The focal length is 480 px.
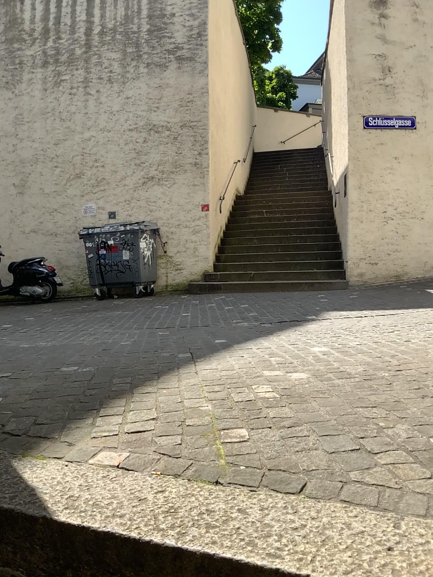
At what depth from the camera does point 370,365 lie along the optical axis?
2.47 meters

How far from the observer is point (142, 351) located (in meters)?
3.10

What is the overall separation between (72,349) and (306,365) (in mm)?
1619

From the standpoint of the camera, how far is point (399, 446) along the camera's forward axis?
1.48 meters

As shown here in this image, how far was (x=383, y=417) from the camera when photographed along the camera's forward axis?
1730 mm

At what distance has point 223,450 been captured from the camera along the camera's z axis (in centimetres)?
151

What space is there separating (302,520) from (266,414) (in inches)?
27.6

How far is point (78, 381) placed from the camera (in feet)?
7.84

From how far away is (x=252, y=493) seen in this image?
4.09 feet

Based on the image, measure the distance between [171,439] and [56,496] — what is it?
0.44 m

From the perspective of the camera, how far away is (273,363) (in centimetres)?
260

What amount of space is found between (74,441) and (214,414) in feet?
1.69

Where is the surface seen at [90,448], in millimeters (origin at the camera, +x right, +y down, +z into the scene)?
(-417, 530, 1577)

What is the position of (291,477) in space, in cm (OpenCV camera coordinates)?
(20, 52, 132)

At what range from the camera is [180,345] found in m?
3.27

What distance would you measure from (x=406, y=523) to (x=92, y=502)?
76 centimetres

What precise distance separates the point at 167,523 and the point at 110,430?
66 cm

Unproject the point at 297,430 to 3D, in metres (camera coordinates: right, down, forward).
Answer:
(0.27, 0.49, 1.65)
